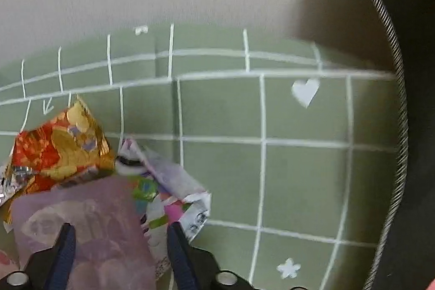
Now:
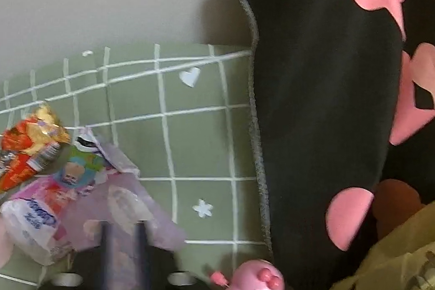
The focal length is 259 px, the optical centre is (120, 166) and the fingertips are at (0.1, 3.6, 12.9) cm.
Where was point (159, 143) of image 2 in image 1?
[250, 181]
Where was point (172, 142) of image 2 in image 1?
[269, 181]
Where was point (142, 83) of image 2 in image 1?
[228, 87]
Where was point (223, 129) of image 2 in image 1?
[341, 176]
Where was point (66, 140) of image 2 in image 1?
[108, 163]
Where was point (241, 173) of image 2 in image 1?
[349, 235]
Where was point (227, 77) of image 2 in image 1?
[355, 103]
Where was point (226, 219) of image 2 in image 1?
[312, 283]
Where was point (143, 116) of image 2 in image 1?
[228, 137]
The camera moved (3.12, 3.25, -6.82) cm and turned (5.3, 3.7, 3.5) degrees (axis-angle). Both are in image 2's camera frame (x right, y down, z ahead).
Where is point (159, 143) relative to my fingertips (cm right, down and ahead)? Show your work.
In image 1: (250, 181)
Lens distortion: too large to triangulate
Depth ≈ 19.5 cm
Right of the camera = (x − centre x) × depth ÷ focal length = (159 − 120) × 19.5 ÷ 259 = 2.9 cm
Down from the camera = (y − centre y) × depth ÷ focal length = (143 − 166) × 19.5 ÷ 259 = -1.7 cm
From the fingertips = (right, down, depth) − fingertips = (2.9, -1.7, 19.5) − (0.1, 3.6, 12.9) = (2.8, -5.3, 6.6) cm
Would the fingertips close on that exact spot? no
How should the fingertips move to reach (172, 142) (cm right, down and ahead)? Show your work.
In image 1: (269, 181)
Lens distortion: too large to triangulate
Depth ≈ 18.8 cm
Right of the camera = (x − centre x) × depth ÷ focal length = (172 − 120) × 18.8 ÷ 259 = 3.8 cm
Down from the camera = (y − centre y) × depth ÷ focal length = (142 − 166) × 18.8 ÷ 259 = -1.7 cm
From the fingertips = (right, down, depth) − fingertips = (3.8, -1.7, 18.8) − (0.1, 3.6, 12.9) = (3.7, -5.3, 5.9) cm
Would the fingertips close on that exact spot? no
